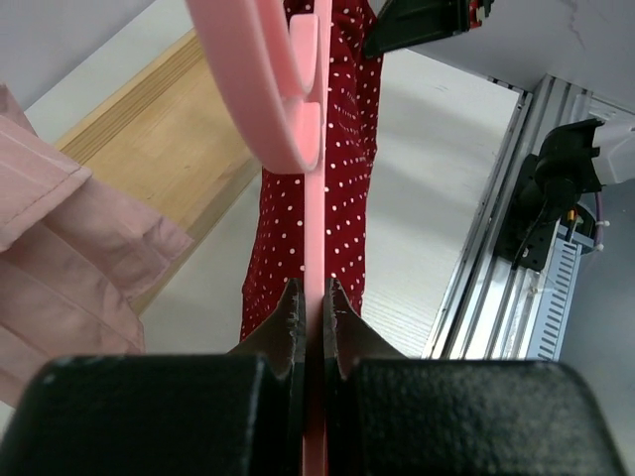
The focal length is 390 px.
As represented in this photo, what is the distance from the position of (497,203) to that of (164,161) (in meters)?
0.516

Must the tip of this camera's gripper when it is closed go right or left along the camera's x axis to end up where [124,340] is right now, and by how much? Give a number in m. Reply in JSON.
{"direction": "left", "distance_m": 0.095}

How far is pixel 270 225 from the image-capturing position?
241 mm

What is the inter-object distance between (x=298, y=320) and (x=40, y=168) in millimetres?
111

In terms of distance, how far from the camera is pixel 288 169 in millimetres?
83

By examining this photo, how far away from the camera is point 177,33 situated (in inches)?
28.45

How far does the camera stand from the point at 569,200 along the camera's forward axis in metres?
0.488

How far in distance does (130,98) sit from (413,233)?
1.562ft

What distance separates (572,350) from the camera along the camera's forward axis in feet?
1.632

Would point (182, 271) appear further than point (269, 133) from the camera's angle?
Yes

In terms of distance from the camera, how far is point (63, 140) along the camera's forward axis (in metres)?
0.538

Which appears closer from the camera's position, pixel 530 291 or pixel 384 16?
pixel 384 16

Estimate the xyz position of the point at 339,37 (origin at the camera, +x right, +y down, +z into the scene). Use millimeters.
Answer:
(14, -131, 253)

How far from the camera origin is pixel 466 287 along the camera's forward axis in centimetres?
53.8

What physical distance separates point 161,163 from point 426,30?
43.0 cm

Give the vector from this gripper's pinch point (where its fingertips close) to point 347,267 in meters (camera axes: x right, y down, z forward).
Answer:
(0.019, 0.000, 0.071)

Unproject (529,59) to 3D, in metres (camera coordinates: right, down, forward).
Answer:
(0.397, -0.331, 0.721)

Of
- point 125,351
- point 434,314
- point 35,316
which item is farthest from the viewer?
point 434,314

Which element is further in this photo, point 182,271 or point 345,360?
point 182,271

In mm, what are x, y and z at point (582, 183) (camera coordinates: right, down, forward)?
(319, -63, 461)

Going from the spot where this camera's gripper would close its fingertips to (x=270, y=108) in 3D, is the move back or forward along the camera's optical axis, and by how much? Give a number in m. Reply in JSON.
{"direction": "back", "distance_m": 0.089}

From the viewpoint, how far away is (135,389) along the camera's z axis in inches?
1.28

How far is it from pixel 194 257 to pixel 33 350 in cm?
37.7

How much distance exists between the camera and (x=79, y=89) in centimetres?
64.9

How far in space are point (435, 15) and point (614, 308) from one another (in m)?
0.475

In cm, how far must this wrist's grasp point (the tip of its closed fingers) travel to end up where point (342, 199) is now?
9.2

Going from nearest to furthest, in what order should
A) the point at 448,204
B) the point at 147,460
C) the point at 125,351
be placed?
the point at 147,460 < the point at 125,351 < the point at 448,204
